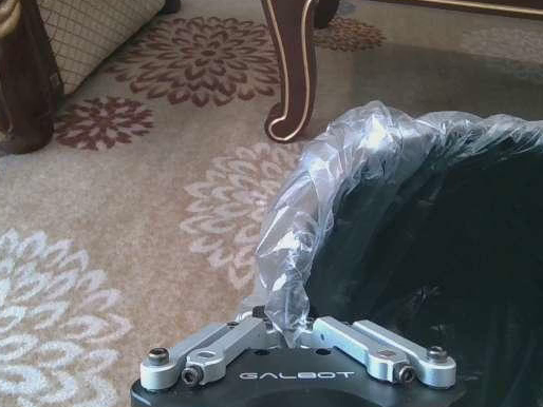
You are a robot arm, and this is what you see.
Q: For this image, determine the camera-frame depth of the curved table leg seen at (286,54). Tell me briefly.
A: Looks like 77.7 cm.
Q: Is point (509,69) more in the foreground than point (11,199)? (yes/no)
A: No.
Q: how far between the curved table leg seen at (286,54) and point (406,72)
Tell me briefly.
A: I get 55.6 cm.
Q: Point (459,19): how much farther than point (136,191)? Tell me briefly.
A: 79.1 cm farther.
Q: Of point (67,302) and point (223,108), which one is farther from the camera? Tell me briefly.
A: Looks like point (223,108).
